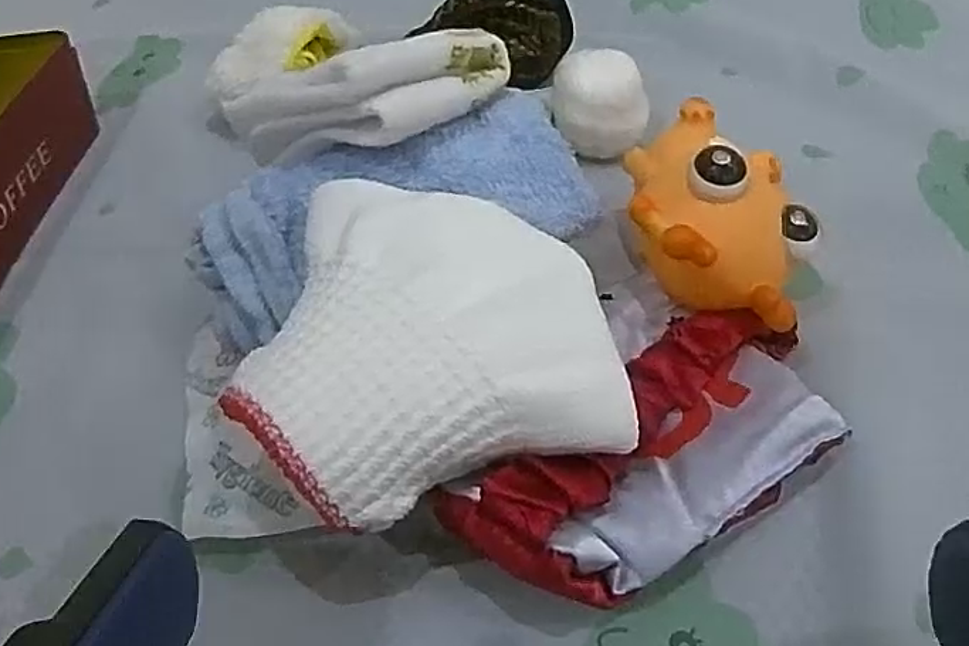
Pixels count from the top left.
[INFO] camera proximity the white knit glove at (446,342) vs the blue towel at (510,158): The white knit glove.
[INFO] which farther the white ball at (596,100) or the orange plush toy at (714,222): The white ball.
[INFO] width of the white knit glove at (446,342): 9 cm.
